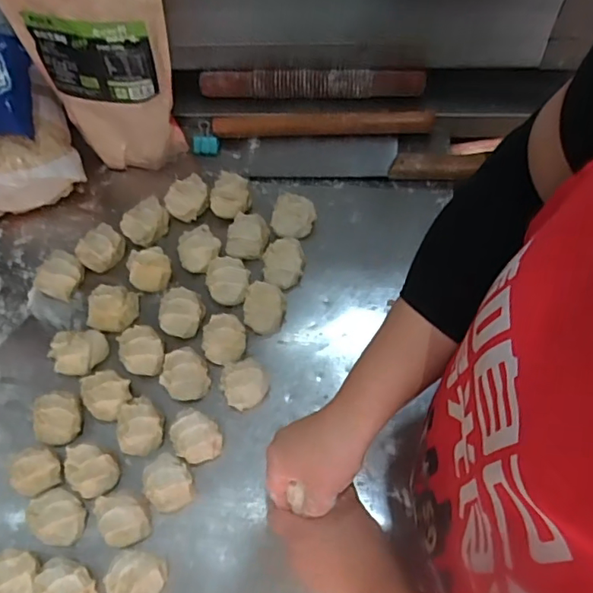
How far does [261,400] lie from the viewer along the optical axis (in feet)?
1.956

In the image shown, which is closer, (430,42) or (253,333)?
(253,333)

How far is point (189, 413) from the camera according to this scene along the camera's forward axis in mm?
574

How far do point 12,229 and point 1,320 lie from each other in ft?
0.464

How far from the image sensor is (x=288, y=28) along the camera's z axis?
76.2 centimetres

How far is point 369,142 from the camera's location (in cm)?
79.2

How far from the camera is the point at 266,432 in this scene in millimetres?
584

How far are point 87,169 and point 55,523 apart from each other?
0.486 meters

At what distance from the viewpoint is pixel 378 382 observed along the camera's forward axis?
0.400 metres

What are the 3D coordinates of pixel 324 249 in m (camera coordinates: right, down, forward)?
(0.036, -0.051, 0.709)

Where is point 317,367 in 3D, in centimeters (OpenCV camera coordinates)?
(2.5, 9.0, 62.4)

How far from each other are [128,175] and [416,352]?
0.564m

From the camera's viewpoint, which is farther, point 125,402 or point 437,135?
point 437,135

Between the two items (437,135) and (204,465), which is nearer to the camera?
(204,465)

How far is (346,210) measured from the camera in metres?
0.741

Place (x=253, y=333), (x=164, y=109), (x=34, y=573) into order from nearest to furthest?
(x=34, y=573) → (x=253, y=333) → (x=164, y=109)

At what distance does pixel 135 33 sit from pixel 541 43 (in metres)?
0.512

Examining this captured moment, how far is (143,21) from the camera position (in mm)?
644

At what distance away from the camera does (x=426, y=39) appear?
76.1 cm

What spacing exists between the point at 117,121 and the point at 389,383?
0.532 m

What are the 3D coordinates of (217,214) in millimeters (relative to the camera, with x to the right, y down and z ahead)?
(-105, -98, 737)

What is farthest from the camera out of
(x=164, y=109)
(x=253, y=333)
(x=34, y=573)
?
(x=164, y=109)

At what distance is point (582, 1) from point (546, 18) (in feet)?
0.158
